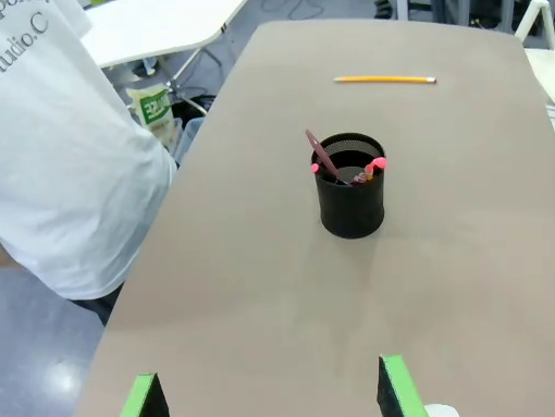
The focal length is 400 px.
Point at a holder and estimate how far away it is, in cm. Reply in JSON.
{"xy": [350, 198], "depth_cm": 41.5}
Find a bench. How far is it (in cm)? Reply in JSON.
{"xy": [459, 159], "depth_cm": 50.4}
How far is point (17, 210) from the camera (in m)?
0.50
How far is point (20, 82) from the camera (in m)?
0.41
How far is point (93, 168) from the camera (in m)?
0.56
